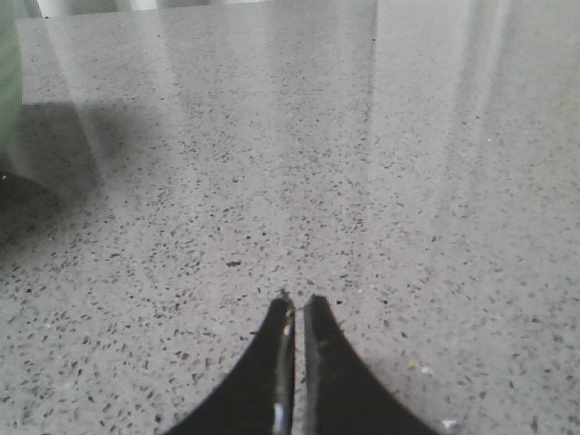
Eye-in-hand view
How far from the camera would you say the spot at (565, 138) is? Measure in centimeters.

26.4 centimeters.

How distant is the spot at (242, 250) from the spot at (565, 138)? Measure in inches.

8.0 inches.

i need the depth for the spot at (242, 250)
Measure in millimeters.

200 millimeters.

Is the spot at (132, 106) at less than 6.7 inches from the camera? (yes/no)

No.

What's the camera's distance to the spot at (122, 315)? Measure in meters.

0.172 meters.

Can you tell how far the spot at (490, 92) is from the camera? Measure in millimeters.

322 millimeters.

